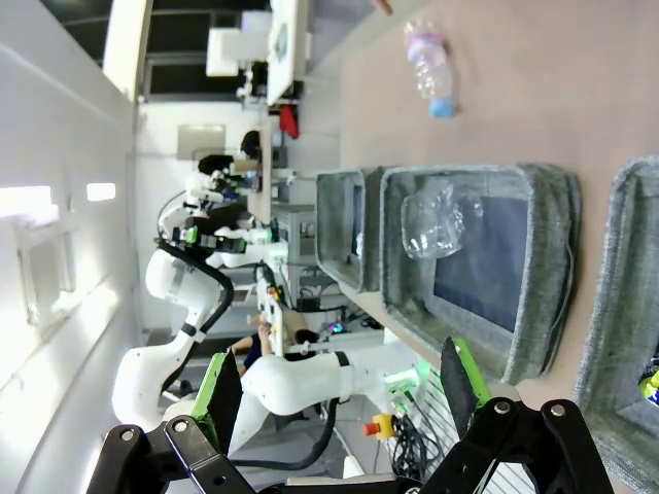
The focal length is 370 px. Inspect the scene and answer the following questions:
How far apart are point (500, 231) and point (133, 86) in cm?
588.8

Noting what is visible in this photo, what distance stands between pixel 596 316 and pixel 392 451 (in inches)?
35.89

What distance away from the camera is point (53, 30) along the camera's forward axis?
6.678 ft

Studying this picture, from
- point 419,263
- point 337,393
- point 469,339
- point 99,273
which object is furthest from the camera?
point 99,273

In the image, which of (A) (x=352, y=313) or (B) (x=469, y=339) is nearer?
(B) (x=469, y=339)

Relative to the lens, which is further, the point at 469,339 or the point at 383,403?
the point at 383,403

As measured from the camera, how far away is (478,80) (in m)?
0.433

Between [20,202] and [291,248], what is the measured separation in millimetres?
1981

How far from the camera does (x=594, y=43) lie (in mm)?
253

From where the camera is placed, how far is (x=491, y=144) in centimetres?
42.7

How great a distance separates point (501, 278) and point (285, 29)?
5.348ft

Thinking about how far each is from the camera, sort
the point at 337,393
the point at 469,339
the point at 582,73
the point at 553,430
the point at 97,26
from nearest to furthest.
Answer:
the point at 553,430, the point at 582,73, the point at 469,339, the point at 337,393, the point at 97,26

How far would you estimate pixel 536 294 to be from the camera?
306 mm

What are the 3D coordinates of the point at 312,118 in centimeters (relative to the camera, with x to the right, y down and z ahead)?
(-16.2, -151.9, 399.7)

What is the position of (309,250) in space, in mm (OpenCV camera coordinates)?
(-109, -31, 2319)

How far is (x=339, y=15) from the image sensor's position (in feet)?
10.920

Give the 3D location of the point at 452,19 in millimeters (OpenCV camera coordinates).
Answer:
(186, -350, 458)

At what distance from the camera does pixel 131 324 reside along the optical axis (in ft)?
15.971

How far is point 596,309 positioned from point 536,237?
8.7 centimetres

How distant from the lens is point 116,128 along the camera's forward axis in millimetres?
4269

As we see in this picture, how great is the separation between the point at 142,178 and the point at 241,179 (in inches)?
146.01

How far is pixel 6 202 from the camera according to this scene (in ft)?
5.902

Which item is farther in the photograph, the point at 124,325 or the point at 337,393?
the point at 124,325
